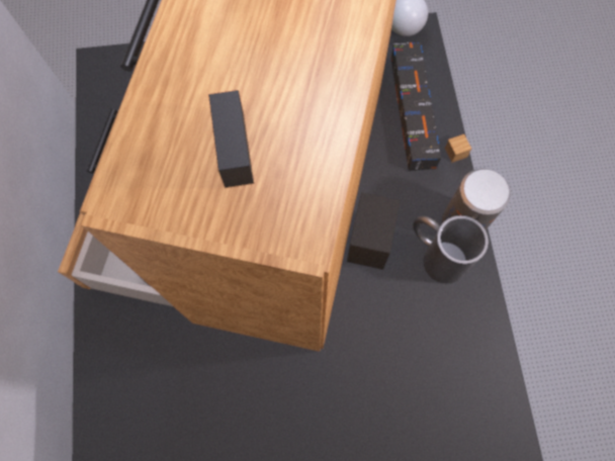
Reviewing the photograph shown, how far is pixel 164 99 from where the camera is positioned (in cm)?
45.2

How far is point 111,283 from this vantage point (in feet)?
2.360

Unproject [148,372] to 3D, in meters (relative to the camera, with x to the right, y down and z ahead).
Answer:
(-0.221, 0.198, 0.753)

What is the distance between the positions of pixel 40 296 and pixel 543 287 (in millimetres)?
1191

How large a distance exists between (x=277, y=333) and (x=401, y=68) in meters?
0.473

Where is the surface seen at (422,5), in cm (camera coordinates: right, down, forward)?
(18.6, -36.3, 89.4)

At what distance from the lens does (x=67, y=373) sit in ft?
2.938

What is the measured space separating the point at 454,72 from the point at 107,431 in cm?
140.0

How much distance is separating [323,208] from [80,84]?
67.4 centimetres

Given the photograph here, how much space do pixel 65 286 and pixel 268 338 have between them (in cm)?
40.8

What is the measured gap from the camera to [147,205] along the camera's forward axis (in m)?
0.420

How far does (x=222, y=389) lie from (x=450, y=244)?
1.288 ft

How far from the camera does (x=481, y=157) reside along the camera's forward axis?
1564 millimetres

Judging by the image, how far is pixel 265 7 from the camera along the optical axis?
0.484 metres

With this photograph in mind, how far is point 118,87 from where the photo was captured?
0.918 m

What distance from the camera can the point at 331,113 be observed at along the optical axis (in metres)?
0.446

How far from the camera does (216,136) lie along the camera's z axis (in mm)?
405

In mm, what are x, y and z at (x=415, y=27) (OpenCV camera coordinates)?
(177, -332, 905)
